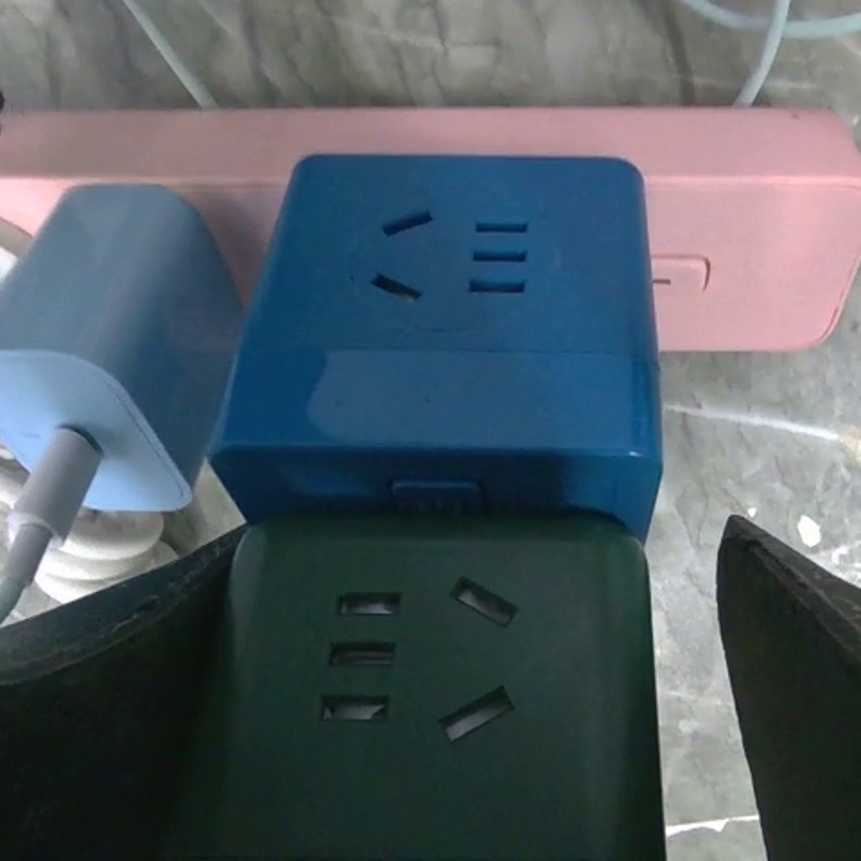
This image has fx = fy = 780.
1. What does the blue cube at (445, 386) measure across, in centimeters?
5.8 cm.
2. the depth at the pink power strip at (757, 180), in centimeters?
14.1 cm.
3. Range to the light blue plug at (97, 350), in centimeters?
12.1 cm.
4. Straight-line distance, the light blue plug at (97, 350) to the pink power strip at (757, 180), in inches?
4.6 in.
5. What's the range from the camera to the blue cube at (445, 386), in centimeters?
10.2 cm.
